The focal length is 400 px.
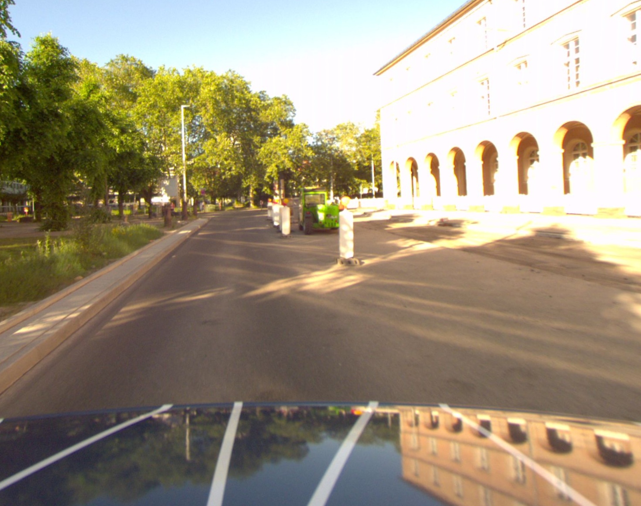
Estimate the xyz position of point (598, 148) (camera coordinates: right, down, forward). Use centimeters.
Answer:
(1198, -485, 2033)

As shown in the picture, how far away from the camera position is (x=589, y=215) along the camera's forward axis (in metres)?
22.4

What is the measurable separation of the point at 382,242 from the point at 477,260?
171 inches

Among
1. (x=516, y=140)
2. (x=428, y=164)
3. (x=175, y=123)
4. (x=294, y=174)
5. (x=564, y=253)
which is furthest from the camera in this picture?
(x=294, y=174)

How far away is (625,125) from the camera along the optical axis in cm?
1965

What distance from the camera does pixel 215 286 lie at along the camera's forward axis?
753 centimetres

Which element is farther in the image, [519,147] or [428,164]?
[428,164]

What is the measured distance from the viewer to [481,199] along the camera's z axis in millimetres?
29036

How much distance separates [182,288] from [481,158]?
84.9ft

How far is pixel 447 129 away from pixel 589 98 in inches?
428

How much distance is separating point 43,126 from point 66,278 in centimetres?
952

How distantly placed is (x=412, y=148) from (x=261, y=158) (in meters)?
26.5

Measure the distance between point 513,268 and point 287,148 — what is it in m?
40.1

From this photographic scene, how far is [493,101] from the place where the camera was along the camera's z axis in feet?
85.8

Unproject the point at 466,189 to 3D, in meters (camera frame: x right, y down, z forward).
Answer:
(11.39, -5.42, 35.47)

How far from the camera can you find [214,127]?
4613 cm

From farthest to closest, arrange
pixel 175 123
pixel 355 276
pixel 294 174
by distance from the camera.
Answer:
pixel 294 174 > pixel 175 123 > pixel 355 276

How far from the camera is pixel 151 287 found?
7282mm

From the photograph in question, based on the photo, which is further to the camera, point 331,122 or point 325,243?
point 331,122

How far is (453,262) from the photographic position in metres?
10.3

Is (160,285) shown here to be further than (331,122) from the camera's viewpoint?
No

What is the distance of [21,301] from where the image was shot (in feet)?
16.9

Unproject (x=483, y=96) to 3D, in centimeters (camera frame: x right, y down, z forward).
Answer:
(1013, -1023, 2754)
